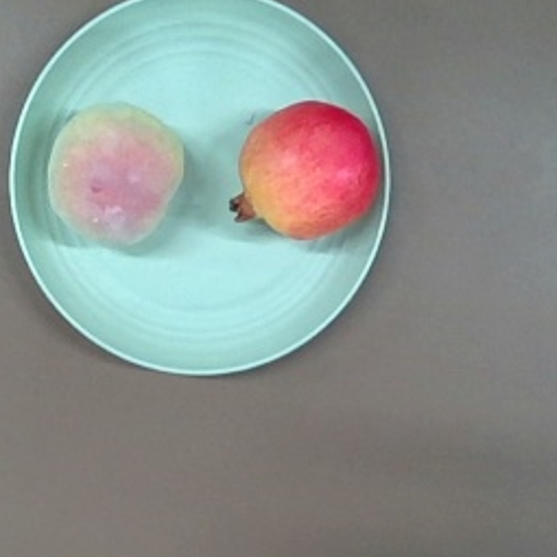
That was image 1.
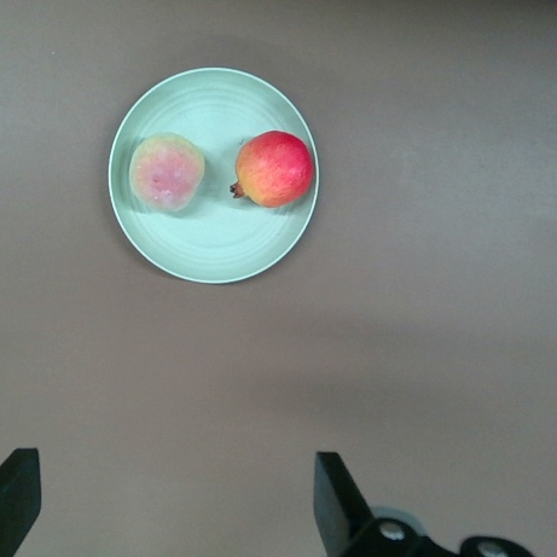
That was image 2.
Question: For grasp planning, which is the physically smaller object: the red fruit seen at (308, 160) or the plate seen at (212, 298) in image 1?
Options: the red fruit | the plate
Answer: the red fruit

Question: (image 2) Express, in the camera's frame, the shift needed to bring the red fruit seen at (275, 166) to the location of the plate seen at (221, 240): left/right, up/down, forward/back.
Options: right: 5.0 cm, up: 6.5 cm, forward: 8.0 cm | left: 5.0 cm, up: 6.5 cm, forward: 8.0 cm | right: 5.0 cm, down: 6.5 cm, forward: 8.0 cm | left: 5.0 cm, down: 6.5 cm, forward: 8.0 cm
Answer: left: 5.0 cm, down: 6.5 cm, forward: 8.0 cm

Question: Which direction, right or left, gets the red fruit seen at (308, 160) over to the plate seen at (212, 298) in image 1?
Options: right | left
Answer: left

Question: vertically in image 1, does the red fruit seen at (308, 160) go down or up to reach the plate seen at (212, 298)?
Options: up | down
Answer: down

